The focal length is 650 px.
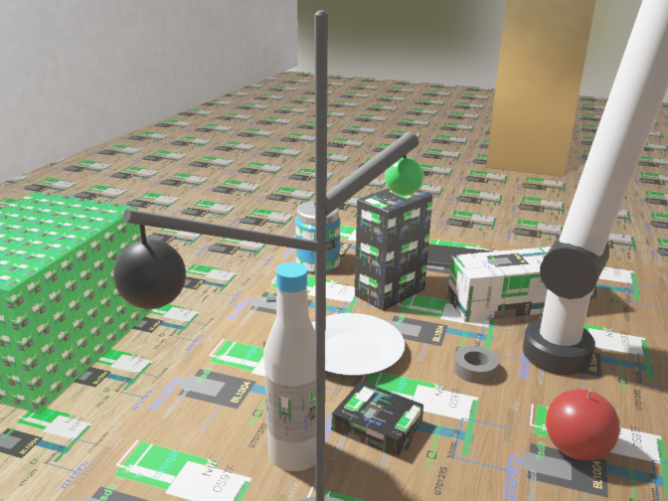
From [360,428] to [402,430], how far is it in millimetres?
47

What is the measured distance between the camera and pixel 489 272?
3.111 ft

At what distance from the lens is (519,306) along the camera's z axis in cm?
97.5

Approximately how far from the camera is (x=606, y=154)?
73.5 centimetres

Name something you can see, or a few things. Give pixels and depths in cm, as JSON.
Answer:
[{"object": "box", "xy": [378, 417], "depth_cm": 74.2}, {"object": "ball", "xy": [149, 274], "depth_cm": 35.4}, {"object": "plate", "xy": [360, 344], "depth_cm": 90.8}]

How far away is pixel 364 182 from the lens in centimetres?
47.0

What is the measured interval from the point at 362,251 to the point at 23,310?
1.014 meters

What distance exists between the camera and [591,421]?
2.252 feet

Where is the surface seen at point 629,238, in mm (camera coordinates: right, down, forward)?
(1227, -51, 2702)

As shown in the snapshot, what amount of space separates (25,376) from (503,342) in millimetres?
1273

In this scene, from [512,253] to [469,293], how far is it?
0.112 meters

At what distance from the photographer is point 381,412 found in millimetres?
751

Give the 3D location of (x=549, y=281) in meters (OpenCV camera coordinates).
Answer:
(0.270, 0.039, 0.818)

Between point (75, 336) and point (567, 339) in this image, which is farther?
point (75, 336)

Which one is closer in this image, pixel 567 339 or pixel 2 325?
pixel 567 339

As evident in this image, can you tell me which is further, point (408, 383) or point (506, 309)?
point (506, 309)

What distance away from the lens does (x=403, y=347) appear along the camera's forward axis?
0.881 meters

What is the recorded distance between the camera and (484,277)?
0.938 metres
